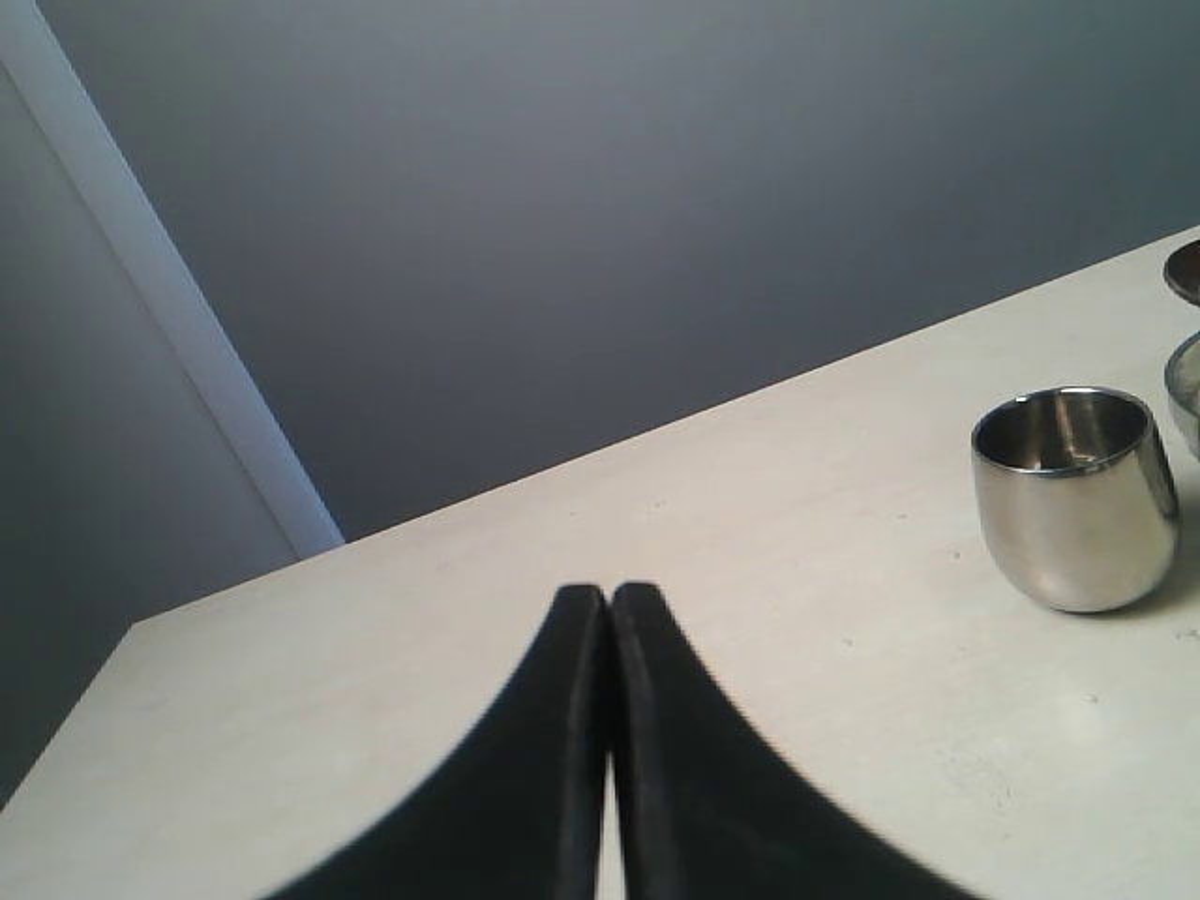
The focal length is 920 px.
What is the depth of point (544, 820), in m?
0.068
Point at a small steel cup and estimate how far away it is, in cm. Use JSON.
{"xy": [1075, 497], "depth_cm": 37.2}
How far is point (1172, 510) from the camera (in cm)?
38.5
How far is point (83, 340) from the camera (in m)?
0.930
